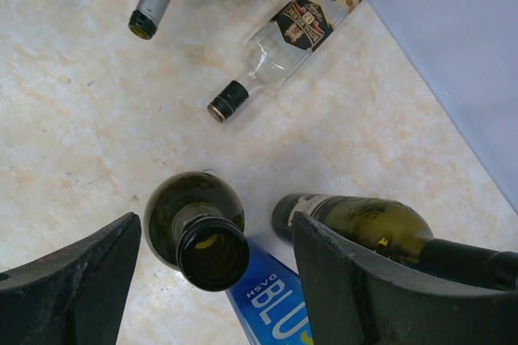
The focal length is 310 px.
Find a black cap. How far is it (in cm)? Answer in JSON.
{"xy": [229, 100], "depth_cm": 37.0}
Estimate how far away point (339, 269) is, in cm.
9.0
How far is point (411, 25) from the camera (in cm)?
44.8
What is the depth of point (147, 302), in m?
0.395
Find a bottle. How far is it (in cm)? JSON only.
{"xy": [198, 229], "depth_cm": 12.1}
